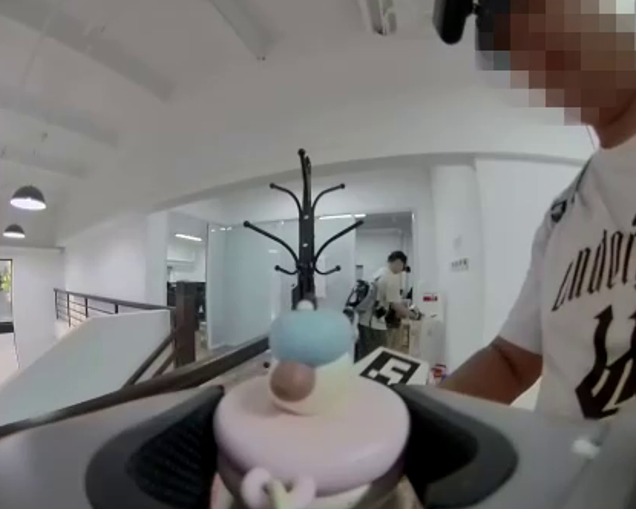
Q: which one closer to camera, pixel 278,252 or pixel 273,482?
(A) pixel 278,252
(B) pixel 273,482
A: B
Q: Tell me if pixel 390,83 is beyond 0.9 meters from the camera.
(A) No
(B) Yes
A: B
Q: please estimate depth for pixel 325,137
(A) 1.71 meters
(B) 3.34 meters
(C) 0.87 meters
A: A
Q: Work out which of pixel 89,273 and pixel 253,394 is closer to the camera.
(A) pixel 253,394
(B) pixel 89,273
A: A
Q: distance from camera to pixel 229,413?
(A) 0.04 meters
(B) 0.08 meters
A: B
